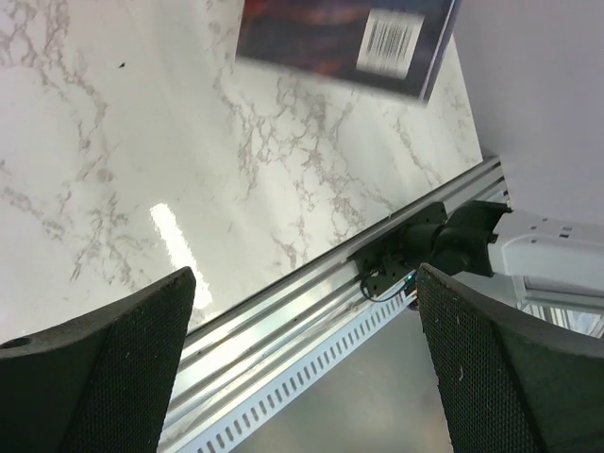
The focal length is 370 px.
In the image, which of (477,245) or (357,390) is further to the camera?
(357,390)

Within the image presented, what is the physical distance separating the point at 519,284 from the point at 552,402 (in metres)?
0.777

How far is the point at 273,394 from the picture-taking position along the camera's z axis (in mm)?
420

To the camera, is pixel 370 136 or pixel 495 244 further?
pixel 370 136

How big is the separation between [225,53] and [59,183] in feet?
0.693

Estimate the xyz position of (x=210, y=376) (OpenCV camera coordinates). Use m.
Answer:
(-0.100, 0.154, 0.381)

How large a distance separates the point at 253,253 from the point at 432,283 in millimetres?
300

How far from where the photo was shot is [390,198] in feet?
1.757

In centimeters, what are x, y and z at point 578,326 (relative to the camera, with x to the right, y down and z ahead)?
(67.1, 24.2, 90.2)

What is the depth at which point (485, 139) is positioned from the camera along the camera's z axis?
70.3cm

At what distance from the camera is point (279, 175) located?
1.419 feet

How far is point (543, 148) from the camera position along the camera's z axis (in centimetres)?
64.0

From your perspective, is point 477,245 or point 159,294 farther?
point 477,245

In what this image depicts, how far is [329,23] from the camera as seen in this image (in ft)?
0.831

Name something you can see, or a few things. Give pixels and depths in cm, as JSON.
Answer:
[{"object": "barcode", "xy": [394, 36], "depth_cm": 23.6}]

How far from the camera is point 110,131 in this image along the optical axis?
333 millimetres

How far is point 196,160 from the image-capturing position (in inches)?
14.83

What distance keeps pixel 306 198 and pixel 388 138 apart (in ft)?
0.567
